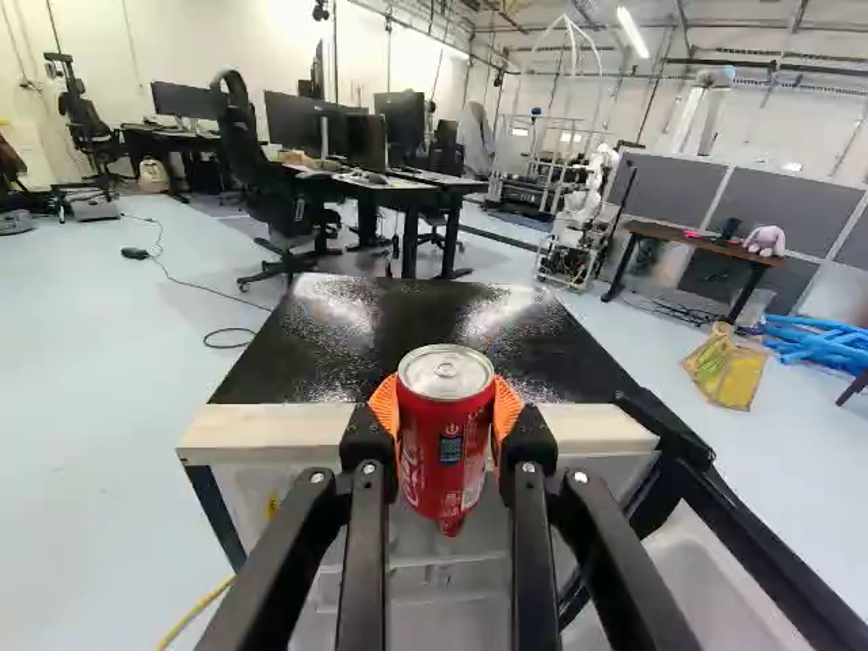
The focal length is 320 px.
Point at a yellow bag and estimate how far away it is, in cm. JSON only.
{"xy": [724, 366], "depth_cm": 174.8}
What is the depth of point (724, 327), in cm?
202.0
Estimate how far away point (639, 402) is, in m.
0.353
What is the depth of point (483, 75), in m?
6.559
